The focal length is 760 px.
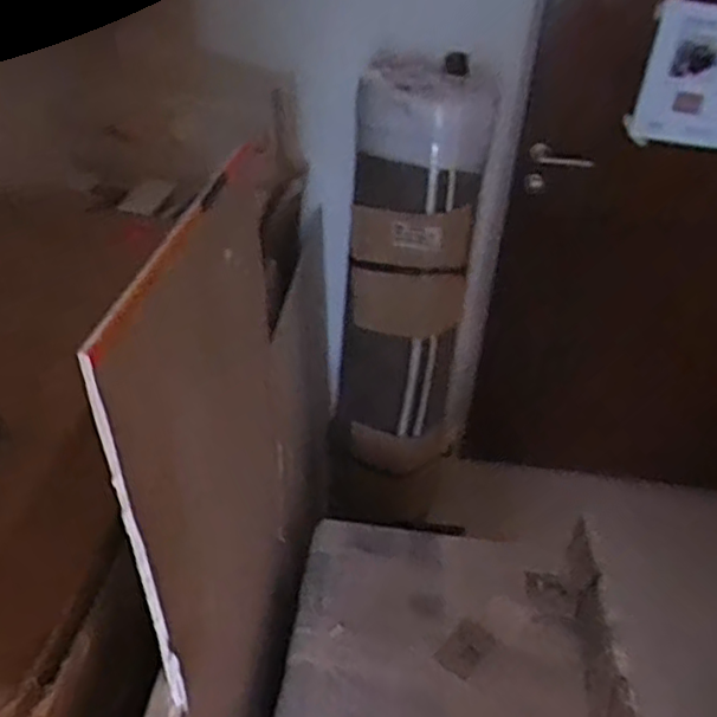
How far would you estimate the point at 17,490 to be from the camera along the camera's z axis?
0.924 m

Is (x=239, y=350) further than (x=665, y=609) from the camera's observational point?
No

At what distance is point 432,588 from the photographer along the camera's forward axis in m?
1.343

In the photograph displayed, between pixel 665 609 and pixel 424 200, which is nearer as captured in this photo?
pixel 424 200

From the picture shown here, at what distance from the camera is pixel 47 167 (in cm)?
176.8

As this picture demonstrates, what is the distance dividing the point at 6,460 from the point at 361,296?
39.19 inches

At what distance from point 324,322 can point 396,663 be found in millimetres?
1315

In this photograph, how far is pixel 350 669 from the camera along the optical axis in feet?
3.999

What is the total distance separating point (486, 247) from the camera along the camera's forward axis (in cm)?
230.4

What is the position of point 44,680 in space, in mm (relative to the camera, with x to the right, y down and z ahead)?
(-283, 290, 687)

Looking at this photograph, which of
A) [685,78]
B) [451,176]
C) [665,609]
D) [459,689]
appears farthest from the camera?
[685,78]

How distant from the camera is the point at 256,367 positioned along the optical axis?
1.365m

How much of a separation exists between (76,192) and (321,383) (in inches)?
38.60

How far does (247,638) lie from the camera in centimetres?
120.1

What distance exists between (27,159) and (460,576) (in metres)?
1.318

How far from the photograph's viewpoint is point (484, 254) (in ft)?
7.634

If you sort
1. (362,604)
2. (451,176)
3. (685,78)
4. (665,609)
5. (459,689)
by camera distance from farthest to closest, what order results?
(685,78) > (665,609) > (451,176) > (362,604) > (459,689)

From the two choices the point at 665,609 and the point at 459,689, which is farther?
the point at 665,609

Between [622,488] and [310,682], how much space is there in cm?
119.3

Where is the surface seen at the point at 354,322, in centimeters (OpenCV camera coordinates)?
(-1.0, -8.7, 184.0)

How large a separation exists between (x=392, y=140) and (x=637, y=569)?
1197 mm

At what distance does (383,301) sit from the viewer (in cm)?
174.7

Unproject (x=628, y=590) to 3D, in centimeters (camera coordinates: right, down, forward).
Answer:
(65.2, 56.1, 184.2)
